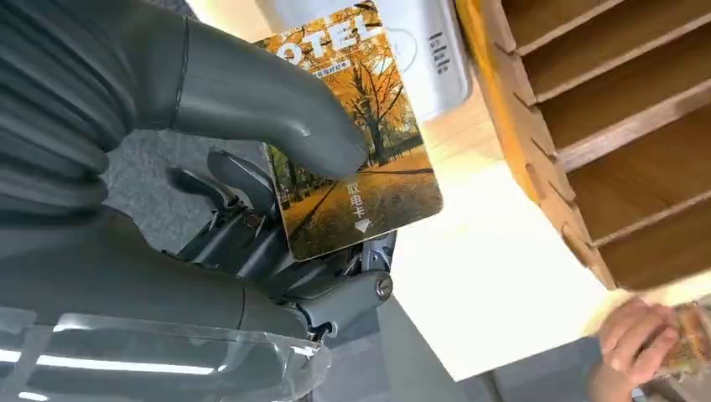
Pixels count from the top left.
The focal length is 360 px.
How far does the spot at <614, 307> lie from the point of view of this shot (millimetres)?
449 millimetres

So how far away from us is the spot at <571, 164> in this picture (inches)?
8.8 inches

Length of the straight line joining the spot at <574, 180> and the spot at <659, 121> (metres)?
0.058 metres

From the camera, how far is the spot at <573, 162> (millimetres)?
222 millimetres

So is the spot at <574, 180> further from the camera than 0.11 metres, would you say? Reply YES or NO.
YES

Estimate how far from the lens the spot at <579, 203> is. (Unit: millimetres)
203 millimetres

